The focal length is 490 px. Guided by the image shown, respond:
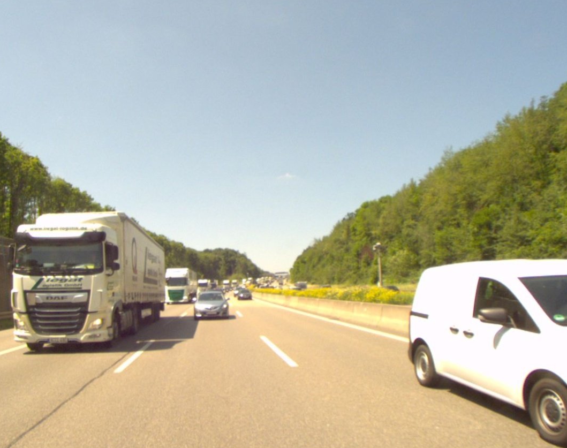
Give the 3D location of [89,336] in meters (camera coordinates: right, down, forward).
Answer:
(-4.98, 2.87, 11.54)

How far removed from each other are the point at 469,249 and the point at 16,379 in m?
71.1

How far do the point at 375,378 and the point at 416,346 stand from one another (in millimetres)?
1517

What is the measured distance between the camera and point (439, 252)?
8300 centimetres

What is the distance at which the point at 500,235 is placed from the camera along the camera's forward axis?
6404 centimetres

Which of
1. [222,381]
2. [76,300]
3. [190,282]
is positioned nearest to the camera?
[222,381]

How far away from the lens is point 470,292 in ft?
22.6

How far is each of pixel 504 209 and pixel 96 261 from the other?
204 feet

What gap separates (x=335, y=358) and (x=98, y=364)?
5.47 meters

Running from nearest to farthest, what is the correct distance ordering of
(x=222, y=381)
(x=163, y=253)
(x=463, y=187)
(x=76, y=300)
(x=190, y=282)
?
(x=222, y=381)
(x=76, y=300)
(x=163, y=253)
(x=190, y=282)
(x=463, y=187)

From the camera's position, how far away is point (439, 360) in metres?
6.83

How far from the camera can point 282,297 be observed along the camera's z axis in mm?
43593

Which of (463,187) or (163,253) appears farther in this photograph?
(463,187)

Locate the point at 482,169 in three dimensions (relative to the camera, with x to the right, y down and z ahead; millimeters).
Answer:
(28442, -7247, 80336)

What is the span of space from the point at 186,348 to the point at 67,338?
331cm

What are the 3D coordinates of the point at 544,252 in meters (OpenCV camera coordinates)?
(24.16, 3.28, 51.33)

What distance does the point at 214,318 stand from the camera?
1008 inches

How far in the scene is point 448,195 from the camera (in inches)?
3115

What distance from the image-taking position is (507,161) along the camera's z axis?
6455 centimetres

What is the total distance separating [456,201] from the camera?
79217mm

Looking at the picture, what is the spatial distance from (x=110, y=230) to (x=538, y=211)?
2156 inches

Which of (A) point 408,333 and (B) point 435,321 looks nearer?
(B) point 435,321

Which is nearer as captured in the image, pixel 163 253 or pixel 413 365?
pixel 413 365
